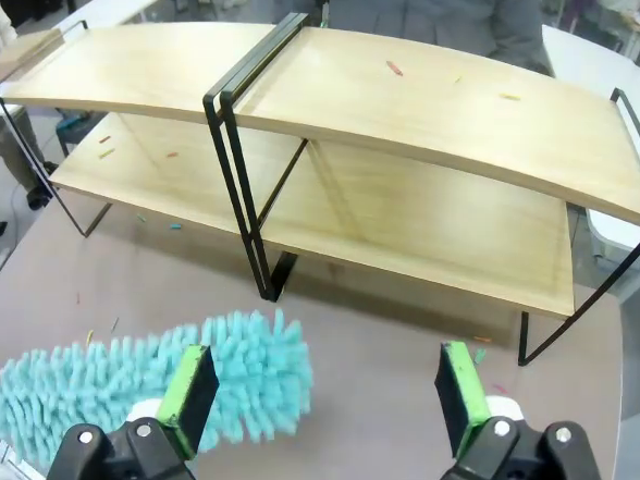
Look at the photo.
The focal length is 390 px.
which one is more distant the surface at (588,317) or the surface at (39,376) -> the surface at (588,317)
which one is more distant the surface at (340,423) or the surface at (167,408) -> the surface at (340,423)
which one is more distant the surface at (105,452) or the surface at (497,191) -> the surface at (497,191)
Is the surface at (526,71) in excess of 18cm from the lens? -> yes
